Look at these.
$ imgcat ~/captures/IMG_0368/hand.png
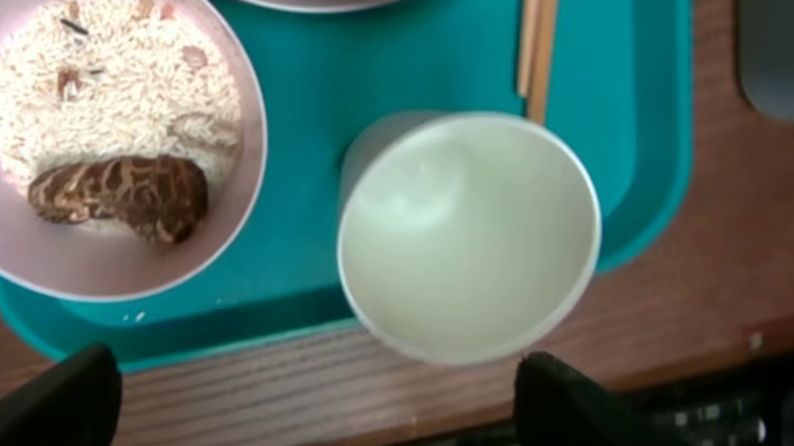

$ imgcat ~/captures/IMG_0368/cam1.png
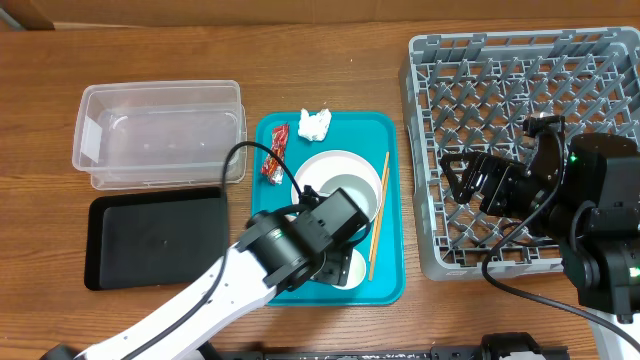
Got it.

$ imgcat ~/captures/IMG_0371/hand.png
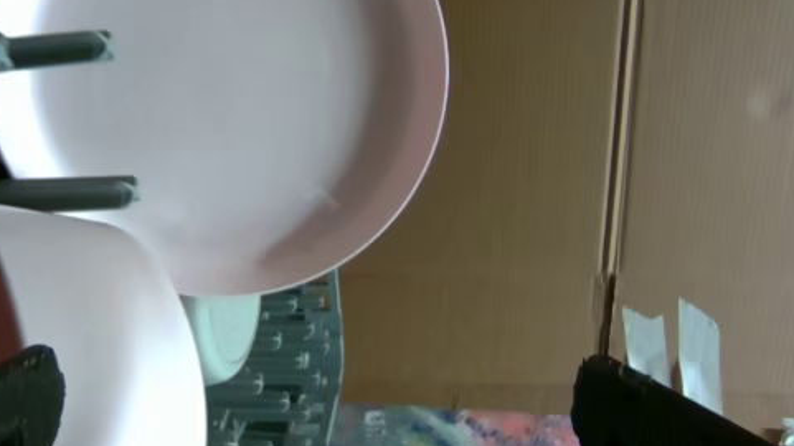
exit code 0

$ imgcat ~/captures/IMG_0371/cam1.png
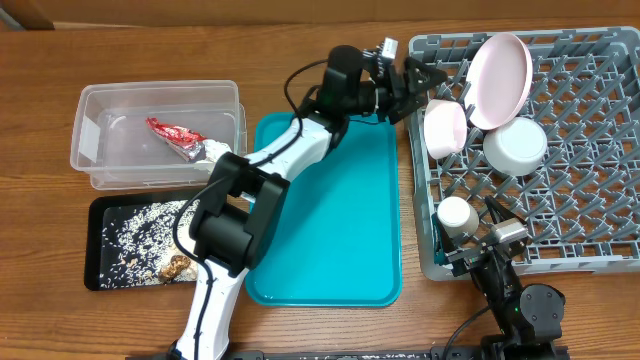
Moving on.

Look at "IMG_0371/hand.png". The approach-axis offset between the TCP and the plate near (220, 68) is 158 millimetres.
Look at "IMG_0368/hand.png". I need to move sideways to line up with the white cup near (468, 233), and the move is 56 millimetres to the right.
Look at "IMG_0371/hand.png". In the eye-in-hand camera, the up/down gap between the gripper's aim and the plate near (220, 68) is 16 millimetres up.
